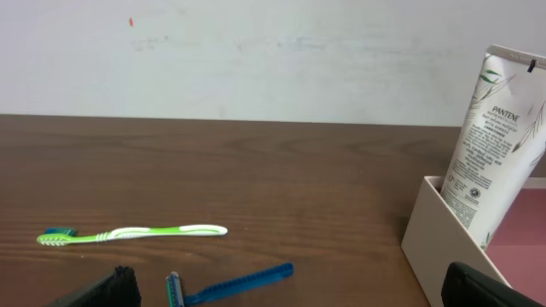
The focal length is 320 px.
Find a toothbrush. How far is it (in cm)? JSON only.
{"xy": [58, 236], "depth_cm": 33.0}
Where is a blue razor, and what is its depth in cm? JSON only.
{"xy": [237, 285], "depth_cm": 29.1}
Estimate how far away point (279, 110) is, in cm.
61.4
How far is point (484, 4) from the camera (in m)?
0.535
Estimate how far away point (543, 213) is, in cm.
33.3
